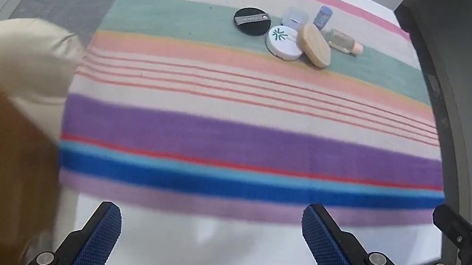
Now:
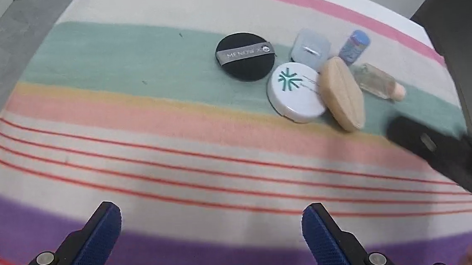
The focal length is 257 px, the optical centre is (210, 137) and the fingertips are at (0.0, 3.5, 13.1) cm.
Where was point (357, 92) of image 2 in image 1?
[324, 44]
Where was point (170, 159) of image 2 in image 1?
[207, 74]
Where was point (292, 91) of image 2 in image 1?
[281, 41]
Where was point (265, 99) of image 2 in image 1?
[264, 46]
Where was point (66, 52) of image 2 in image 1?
[131, 13]
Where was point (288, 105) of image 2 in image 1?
[279, 48]
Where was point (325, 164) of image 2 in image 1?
[303, 85]
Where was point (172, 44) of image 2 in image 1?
[204, 12]
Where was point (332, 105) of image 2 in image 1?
[306, 49]
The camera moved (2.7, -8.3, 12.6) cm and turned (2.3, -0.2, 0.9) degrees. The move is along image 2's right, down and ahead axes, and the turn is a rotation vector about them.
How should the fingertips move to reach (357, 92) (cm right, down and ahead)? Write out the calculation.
Same point in image 1: (324, 44)
Lens distortion: too large to triangulate
Estimated depth ≈ 21.0 cm
Right of the camera ≈ 13.8 cm
Down from the camera ≈ -4.2 cm
From the fingertips = (right, down, depth) - fingertips = (13.8, -4.2, 21.0) - (0.0, 3.5, 13.1) = (13.8, -7.7, 7.9) cm
If I closed now, would that point be between the fingertips? no
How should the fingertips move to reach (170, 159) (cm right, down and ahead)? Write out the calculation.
Same point in image 1: (207, 74)
Lens distortion: small
With the camera's turn undone = (207, 74) rotated by (-2.3, 0.2, -0.9) degrees = (207, 85)
Parallax in y = 85 - 159 = -74 px
Pixels from centre = 85 - 137 = -52 px
Depth = (focal length * move down - pixels from centre * move ahead) / parallax = (257 * (-8.3) - (-52) * 12.6) / (-74) = (-2133.1 - (-655.2)) / (-74) = -1477.9 / (-74) = 20.0 cm
Right of the camera = (x - centre x) * depth / focal length = (170 - 210) * 20.0 / 257 = -3.1 cm
Down from the camera = (y - centre y) * depth / focal length = (159 - 137) * 20.0 / 257 = 1.7 cm
From the fingertips = (right, down, depth) - fingertips = (-3.1, 1.7, 20.0) - (0.0, 3.5, 13.1) = (-3.1, -1.8, 6.9) cm
If I closed now, would that point be between the fingertips? no
